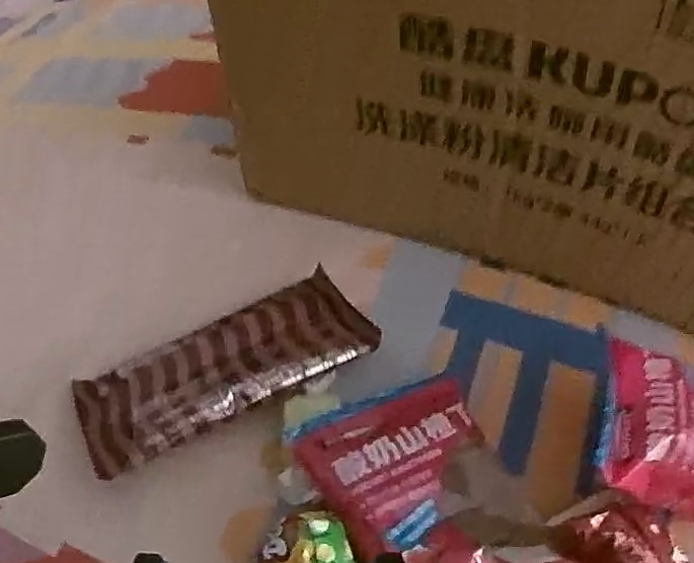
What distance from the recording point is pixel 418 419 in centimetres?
17.0

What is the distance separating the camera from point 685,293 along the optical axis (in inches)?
7.70

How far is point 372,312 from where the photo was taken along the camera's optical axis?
217 mm

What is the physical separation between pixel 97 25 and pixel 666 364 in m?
0.445

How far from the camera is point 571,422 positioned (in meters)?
0.185

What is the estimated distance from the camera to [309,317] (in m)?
0.201

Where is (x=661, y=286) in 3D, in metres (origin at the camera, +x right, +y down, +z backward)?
(0.109, -0.003, -0.199)

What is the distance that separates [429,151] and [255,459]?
0.372 feet

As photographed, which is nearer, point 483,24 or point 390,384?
point 483,24

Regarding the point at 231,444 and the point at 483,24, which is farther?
the point at 231,444

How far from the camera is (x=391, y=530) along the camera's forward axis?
143 mm

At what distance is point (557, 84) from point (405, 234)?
0.299 feet

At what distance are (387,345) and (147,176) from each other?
5.74 inches

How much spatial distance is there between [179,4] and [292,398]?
1.234ft

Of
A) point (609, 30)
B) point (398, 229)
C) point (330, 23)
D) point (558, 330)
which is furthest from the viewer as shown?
point (398, 229)

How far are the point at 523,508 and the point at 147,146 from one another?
242mm

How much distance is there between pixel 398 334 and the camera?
0.690 ft

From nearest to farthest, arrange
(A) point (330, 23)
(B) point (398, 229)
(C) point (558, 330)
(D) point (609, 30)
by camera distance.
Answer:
1. (D) point (609, 30)
2. (A) point (330, 23)
3. (C) point (558, 330)
4. (B) point (398, 229)

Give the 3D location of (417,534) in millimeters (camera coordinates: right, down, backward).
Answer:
(18, 61, -143)

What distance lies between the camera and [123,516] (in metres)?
0.166

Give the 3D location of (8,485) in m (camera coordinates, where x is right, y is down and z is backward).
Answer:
(-0.070, 0.041, -0.111)

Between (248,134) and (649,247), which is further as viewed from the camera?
(248,134)

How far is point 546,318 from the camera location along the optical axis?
0.214m
